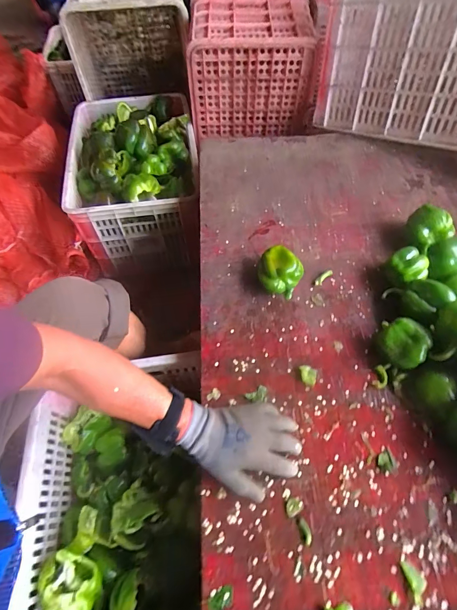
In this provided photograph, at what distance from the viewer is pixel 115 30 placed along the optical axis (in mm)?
1306

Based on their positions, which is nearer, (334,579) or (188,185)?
(334,579)

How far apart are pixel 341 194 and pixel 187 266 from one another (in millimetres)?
502

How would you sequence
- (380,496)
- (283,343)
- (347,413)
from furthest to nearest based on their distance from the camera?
(283,343) > (347,413) > (380,496)

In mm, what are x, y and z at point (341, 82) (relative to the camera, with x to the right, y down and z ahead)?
(285, -558, 816)

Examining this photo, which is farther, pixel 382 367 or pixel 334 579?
pixel 382 367

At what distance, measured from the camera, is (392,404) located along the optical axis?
50.3 centimetres

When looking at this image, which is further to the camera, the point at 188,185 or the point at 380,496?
the point at 188,185

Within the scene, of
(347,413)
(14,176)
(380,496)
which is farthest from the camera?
(14,176)

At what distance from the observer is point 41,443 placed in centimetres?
56.0

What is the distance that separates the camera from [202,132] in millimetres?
1016

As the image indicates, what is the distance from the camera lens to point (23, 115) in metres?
1.226

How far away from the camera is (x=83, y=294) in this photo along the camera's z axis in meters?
0.535

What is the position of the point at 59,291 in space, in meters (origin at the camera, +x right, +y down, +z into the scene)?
(-0.271, -0.022, 0.518)

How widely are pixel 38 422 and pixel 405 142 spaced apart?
3.247 ft

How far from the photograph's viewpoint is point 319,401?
50.9cm

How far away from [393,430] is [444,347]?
144mm

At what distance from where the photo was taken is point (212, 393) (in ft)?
1.720

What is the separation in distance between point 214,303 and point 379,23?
0.707 metres

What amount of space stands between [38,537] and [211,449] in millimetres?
336

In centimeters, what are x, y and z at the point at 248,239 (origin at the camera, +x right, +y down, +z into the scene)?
(4.1, -13.5, 67.5)

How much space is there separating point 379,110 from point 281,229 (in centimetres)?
42.9

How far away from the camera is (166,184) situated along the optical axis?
920 mm
